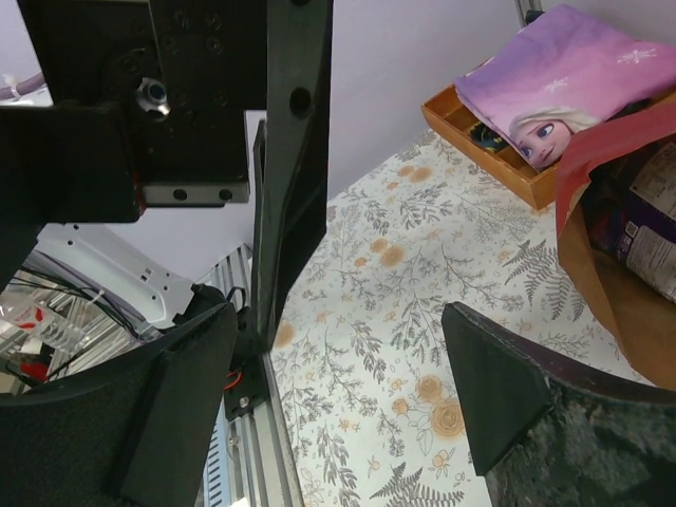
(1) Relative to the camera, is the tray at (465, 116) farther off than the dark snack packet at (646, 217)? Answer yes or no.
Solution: yes
